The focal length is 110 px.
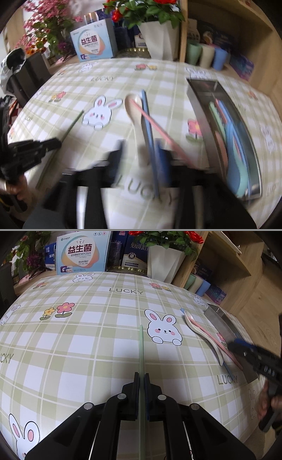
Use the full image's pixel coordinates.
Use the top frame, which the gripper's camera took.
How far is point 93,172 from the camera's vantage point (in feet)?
0.213

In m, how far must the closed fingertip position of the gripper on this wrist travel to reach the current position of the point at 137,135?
0.058

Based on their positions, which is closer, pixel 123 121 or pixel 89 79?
pixel 123 121

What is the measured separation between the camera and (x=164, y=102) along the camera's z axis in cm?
23.3

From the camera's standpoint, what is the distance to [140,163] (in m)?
0.156

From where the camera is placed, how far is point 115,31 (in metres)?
0.487

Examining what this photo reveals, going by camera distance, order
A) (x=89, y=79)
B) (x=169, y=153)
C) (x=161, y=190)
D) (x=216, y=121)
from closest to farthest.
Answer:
(x=169, y=153), (x=161, y=190), (x=216, y=121), (x=89, y=79)

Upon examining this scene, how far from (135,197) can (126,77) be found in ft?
0.995

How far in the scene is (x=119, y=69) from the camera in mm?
357

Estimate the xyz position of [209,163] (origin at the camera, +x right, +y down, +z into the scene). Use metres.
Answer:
(0.114, 0.074, 0.137)

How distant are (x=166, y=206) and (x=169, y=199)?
10 millimetres

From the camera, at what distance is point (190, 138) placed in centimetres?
17.4

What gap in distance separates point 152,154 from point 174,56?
41.7 cm

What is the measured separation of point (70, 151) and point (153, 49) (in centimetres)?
44.5

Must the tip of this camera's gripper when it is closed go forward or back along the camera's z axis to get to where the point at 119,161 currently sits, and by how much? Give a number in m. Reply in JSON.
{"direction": "back", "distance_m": 0.048}

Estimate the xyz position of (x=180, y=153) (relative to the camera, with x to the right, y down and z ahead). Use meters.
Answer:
(0.066, 0.059, 0.158)

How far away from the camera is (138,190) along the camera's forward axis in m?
0.129

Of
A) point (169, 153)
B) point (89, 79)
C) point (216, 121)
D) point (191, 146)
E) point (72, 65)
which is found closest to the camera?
point (169, 153)

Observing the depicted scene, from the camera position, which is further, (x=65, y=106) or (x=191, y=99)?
(x=65, y=106)

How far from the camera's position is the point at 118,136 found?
0.189 m

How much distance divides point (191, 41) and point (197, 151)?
1.410 ft

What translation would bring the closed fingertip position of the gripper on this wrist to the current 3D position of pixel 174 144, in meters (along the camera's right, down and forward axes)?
(0.057, 0.009, 0.041)

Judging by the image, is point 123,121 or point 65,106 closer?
point 123,121

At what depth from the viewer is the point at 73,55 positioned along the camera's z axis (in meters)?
0.754

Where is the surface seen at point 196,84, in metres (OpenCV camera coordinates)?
(0.136, -0.076, 0.227)

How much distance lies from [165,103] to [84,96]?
0.217 metres

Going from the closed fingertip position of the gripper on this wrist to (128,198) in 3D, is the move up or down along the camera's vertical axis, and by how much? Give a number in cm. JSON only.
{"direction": "down", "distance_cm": 7.9}
